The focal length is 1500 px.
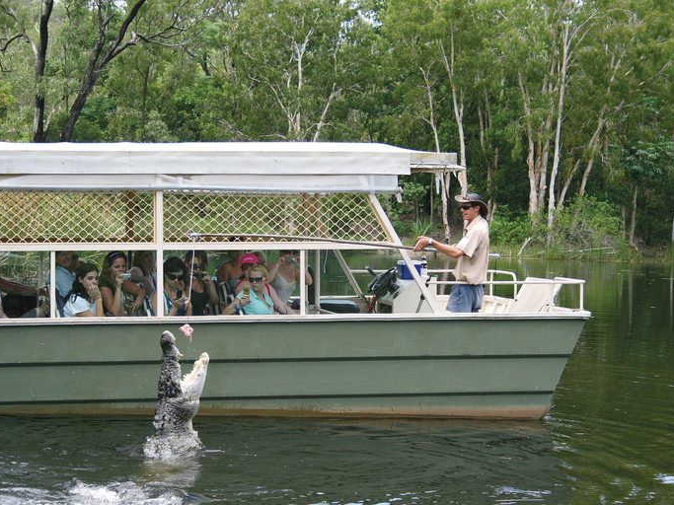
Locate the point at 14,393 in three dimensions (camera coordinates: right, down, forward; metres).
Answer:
(-2.75, 1.20, 12.75)

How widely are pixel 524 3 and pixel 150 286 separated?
53.4 m

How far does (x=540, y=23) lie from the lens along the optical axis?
212 feet

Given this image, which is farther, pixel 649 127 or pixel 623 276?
pixel 649 127

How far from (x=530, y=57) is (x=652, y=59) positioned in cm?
530

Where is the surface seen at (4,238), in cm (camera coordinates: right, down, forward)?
(-288, -12, 1296)

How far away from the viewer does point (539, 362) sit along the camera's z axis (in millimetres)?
13411

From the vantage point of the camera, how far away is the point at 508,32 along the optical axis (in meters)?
65.6

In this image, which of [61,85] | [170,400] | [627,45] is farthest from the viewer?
[627,45]

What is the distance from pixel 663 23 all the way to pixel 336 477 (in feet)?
179

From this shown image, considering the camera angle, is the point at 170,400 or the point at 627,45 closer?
the point at 170,400

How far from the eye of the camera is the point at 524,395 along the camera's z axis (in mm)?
13605

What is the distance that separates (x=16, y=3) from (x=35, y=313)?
1493 inches

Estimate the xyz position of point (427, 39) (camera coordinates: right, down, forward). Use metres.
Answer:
(4.21, -9.86, 69.55)

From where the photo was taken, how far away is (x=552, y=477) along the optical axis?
11714mm

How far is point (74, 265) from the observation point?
46.1ft

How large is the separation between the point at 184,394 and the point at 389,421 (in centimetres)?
245

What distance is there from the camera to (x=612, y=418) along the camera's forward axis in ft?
48.9

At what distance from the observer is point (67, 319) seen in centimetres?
1255

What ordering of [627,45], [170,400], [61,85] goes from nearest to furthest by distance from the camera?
[170,400]
[61,85]
[627,45]

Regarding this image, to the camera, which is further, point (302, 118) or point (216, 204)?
point (302, 118)

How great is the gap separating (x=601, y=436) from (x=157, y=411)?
167 inches

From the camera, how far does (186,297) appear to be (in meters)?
13.6
